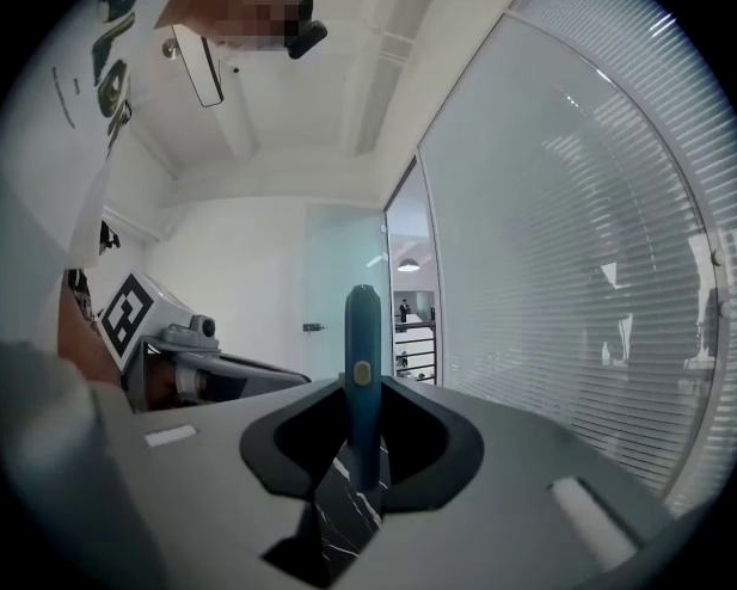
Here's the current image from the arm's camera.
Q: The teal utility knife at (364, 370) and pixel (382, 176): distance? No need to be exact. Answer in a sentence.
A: I'd say 2.4 meters.
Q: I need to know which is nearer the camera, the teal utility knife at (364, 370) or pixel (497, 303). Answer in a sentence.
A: Pretty sure it's the teal utility knife at (364, 370).
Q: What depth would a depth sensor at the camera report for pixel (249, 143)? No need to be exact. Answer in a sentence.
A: That's 1.7 meters.
